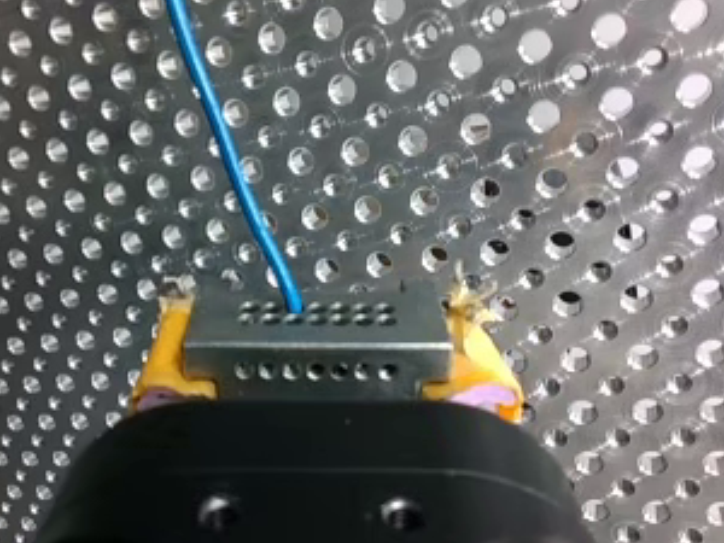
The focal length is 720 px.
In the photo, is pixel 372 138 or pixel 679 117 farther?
pixel 372 138

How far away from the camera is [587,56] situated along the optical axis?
0.212m

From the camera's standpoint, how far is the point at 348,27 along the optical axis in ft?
0.748

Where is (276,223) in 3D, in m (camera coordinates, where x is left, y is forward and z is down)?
(0.031, 0.261, -0.018)

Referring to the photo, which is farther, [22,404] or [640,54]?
[22,404]

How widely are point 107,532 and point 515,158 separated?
18.4 centimetres

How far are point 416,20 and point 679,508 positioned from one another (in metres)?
0.185

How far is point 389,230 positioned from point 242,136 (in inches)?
2.41

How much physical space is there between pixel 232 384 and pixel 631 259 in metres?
0.154

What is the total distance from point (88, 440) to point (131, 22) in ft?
0.629

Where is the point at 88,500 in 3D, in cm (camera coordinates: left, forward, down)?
(2.9, 7.5, 2.4)

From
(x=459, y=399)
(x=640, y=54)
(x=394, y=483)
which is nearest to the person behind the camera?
(x=394, y=483)

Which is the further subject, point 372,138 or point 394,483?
point 372,138

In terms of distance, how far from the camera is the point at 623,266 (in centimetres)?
23.1

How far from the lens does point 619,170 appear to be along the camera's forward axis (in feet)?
0.725

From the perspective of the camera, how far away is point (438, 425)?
0.085 metres

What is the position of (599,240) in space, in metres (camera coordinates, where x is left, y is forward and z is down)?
(-0.073, 0.230, -0.010)

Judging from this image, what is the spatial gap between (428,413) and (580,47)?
158 mm

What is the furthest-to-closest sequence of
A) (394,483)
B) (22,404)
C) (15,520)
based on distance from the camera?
(15,520) → (22,404) → (394,483)

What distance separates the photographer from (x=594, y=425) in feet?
0.831

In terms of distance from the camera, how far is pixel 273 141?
0.251m

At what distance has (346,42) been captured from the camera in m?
0.230

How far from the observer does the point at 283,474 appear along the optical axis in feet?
0.253
